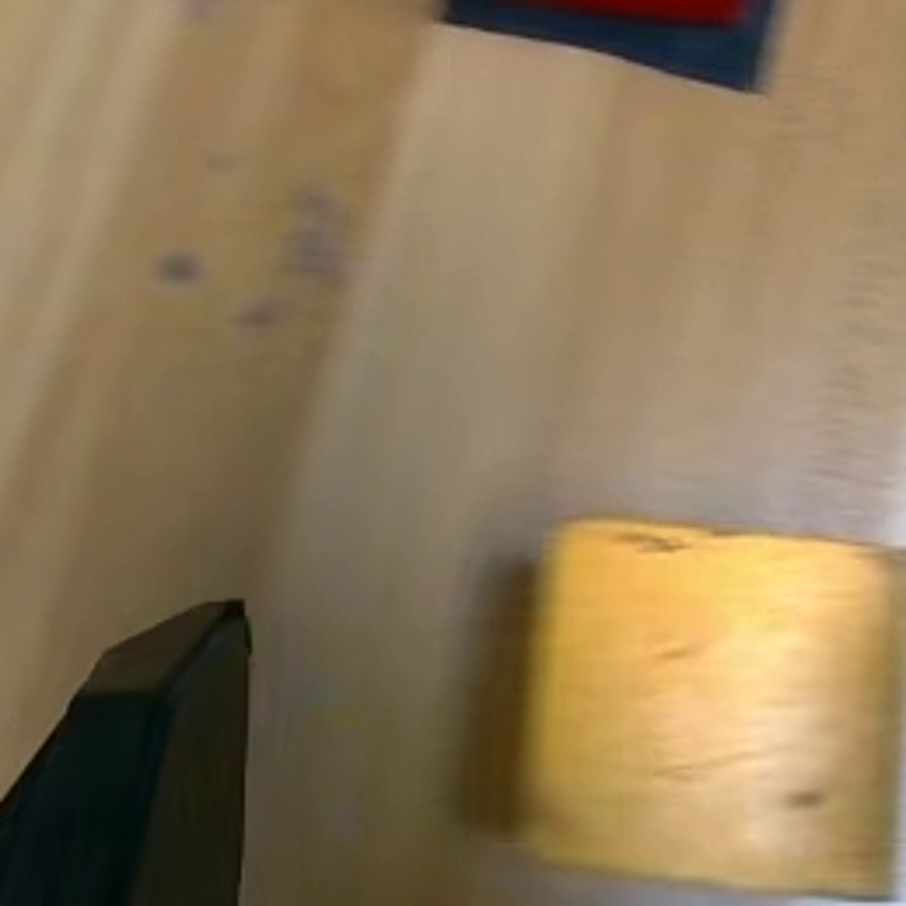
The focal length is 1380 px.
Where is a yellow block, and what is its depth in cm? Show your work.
Position in the image: (722, 680)
Endpoints: (534, 690), (903, 725)
Size in the image = √((903 − 534)² + (725 − 690)²) = 371 px
Real size ≈ 4.0 cm
Depth = focal length × real size / size in the image = 1380 × 4.0 / 371 = 14.9 cm
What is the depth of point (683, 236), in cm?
19.8
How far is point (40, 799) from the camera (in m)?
0.088
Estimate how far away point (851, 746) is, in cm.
14.7
